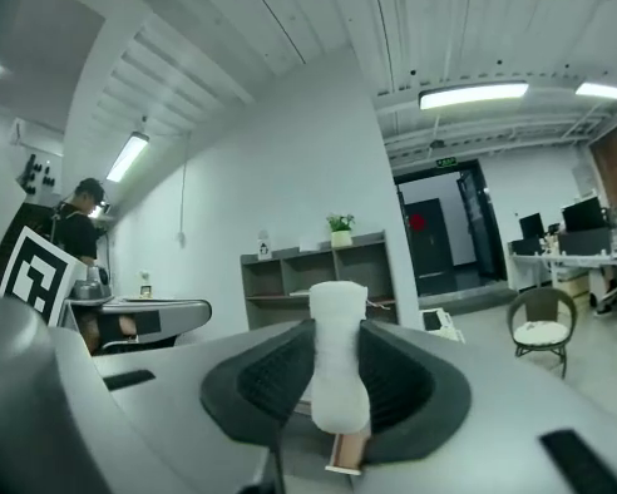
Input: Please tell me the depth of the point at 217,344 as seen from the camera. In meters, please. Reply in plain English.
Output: Maybe 0.08 m.
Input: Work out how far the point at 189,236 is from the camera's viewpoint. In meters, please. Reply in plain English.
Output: Maybe 1.69 m.
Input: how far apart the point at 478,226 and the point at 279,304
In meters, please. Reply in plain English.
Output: About 3.77 m.
